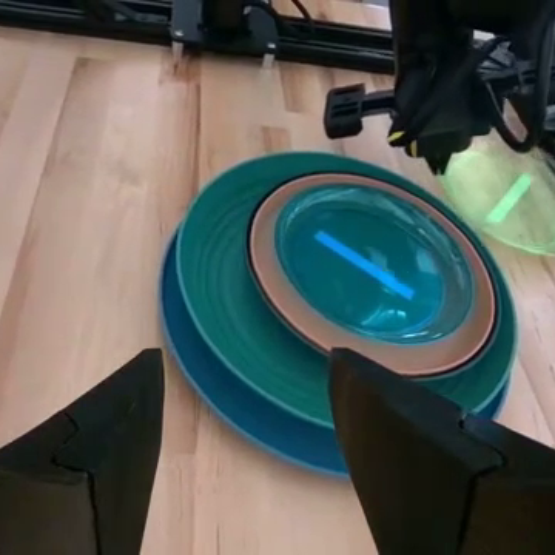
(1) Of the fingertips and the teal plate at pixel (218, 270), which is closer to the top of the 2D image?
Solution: the teal plate at pixel (218, 270)
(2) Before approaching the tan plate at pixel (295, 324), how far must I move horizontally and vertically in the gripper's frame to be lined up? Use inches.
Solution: 1.8 right / 3.3 down
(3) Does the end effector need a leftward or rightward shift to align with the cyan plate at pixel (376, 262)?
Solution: right
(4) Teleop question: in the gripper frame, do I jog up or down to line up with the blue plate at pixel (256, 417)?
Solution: down
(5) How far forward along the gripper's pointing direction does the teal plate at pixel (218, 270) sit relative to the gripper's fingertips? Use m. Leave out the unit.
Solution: 0.238
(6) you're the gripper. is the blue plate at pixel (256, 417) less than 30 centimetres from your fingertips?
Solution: yep
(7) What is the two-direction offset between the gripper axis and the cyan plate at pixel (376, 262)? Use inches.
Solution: 4.8 right / 2.6 down
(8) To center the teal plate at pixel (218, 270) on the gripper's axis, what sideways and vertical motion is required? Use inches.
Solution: 0.1 left / 2.5 down
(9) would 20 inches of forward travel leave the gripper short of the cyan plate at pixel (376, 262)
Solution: nope
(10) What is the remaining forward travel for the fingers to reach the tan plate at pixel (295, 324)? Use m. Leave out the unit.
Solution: 0.193
